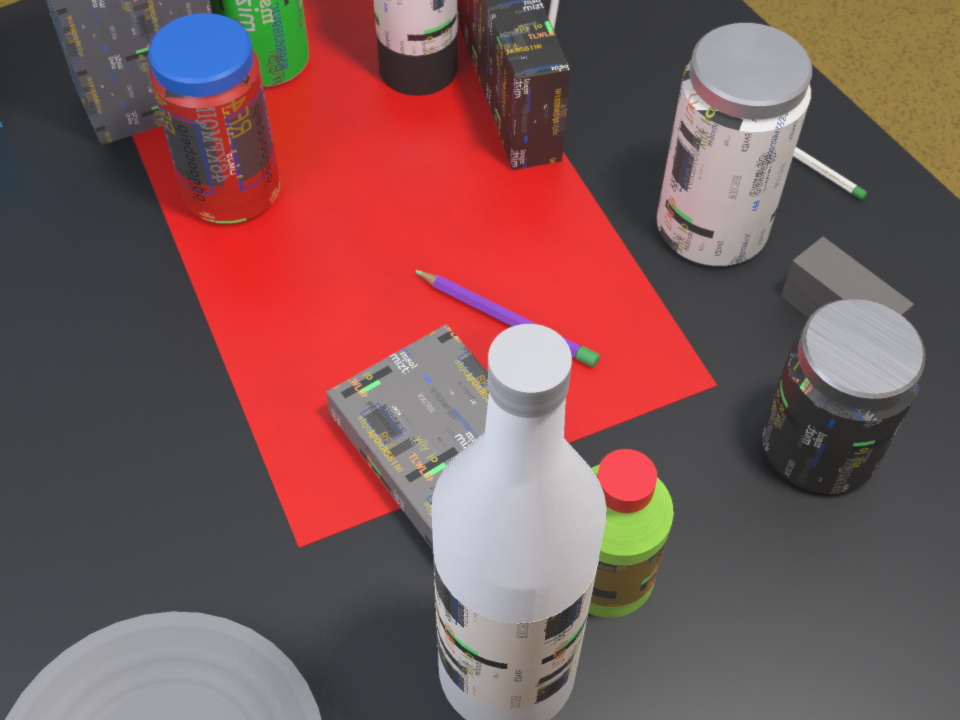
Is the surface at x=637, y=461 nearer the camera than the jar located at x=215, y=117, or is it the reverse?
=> The surface at x=637, y=461.
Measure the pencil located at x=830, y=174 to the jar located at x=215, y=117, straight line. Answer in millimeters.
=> ~430 millimeters.
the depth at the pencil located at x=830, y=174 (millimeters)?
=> ~909 millimeters.
